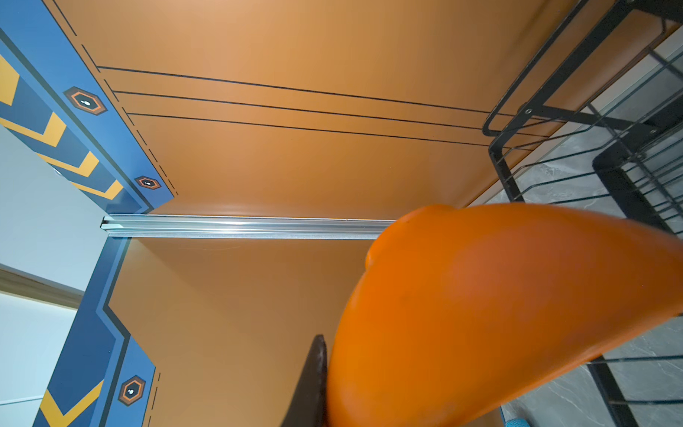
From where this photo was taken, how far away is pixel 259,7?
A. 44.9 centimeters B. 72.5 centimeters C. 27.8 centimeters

C. 27.8 centimeters

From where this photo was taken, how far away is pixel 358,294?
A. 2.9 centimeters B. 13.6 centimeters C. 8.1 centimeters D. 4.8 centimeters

C. 8.1 centimeters

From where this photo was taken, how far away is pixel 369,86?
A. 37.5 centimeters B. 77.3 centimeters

A. 37.5 centimeters

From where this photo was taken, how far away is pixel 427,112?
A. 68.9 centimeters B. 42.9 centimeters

B. 42.9 centimeters

